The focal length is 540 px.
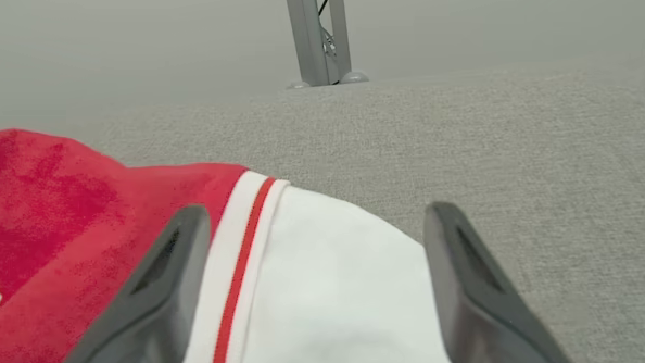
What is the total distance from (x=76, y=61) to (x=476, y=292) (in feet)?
2.281

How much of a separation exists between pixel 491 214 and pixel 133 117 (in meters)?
0.266

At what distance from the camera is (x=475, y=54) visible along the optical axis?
652 mm

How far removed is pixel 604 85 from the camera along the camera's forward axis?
0.331 m

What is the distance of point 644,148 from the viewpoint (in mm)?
272

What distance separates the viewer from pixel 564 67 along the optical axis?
0.361 m

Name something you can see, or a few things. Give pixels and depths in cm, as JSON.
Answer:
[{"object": "sleeve", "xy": [331, 347], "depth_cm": 16.0}]

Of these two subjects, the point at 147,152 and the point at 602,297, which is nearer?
the point at 602,297

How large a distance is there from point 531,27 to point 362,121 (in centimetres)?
39.8

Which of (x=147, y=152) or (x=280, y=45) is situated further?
(x=280, y=45)

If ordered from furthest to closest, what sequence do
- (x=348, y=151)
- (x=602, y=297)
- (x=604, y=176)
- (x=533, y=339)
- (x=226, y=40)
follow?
(x=226, y=40) → (x=348, y=151) → (x=604, y=176) → (x=602, y=297) → (x=533, y=339)

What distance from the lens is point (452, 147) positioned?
0.957 feet

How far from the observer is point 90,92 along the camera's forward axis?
0.694m

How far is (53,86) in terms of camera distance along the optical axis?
0.689m

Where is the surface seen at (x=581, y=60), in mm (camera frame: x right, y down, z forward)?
(176, -83, 366)

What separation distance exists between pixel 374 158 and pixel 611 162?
115 mm

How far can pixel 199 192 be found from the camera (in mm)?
185

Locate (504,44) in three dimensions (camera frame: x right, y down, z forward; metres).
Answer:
(0.218, -0.165, 0.642)
